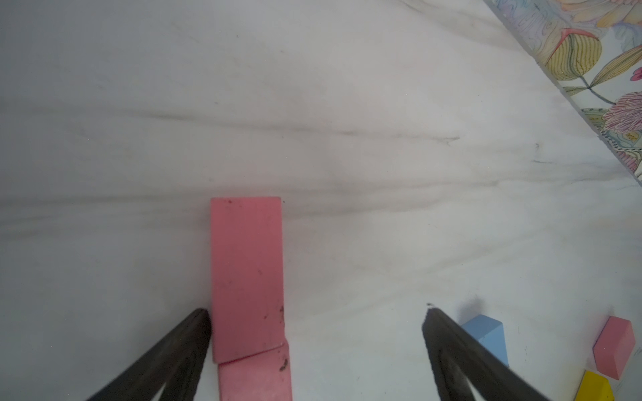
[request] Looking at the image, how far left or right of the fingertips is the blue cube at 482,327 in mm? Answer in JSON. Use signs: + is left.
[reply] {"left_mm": -115}
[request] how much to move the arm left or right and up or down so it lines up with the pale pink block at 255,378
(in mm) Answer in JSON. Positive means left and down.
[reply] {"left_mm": 26, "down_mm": 15}
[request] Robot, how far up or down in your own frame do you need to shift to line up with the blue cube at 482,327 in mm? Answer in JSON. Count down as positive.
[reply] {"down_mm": 61}
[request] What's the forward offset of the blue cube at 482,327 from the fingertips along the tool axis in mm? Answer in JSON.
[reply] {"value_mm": 39}
